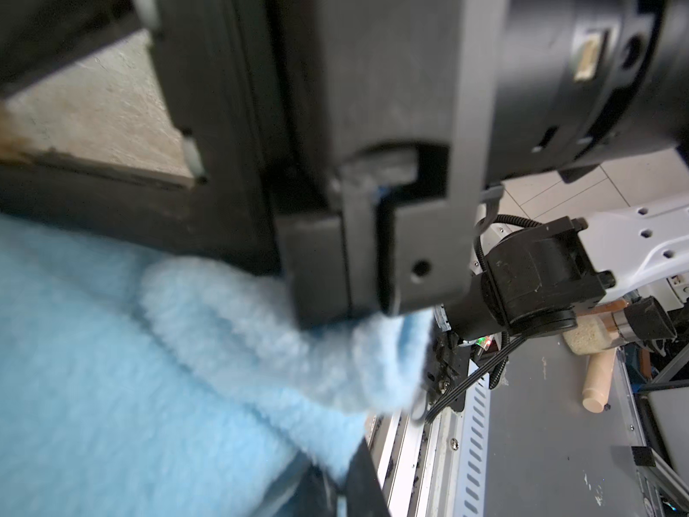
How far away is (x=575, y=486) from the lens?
14.31 inches

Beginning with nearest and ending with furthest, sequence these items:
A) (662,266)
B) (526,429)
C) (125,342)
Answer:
(125,342) < (662,266) < (526,429)

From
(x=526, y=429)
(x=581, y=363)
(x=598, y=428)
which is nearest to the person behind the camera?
(x=526, y=429)

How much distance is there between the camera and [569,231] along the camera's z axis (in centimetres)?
24.0

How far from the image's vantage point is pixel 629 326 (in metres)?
0.466

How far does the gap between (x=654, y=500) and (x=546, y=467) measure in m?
0.334

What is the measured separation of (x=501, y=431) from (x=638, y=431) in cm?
47.2

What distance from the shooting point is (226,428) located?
2.15 inches

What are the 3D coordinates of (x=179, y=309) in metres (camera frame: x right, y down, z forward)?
(-0.031, 0.009, 0.054)

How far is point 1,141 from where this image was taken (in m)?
0.063

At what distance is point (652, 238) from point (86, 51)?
321 millimetres

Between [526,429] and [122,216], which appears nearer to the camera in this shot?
[122,216]

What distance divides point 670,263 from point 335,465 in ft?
0.943

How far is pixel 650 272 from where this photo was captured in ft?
0.716

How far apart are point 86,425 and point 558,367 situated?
1.952 ft

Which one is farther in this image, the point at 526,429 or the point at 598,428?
the point at 598,428

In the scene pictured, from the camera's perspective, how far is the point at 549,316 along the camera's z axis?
263 millimetres

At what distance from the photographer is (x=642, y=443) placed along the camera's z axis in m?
0.541

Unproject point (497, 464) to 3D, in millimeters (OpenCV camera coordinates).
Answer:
(164, 208, 300)

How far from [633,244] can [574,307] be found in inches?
2.37

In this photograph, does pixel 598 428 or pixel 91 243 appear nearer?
pixel 91 243

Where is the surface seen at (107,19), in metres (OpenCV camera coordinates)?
(-0.050, -0.047, 0.063)

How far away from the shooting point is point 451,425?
285 mm
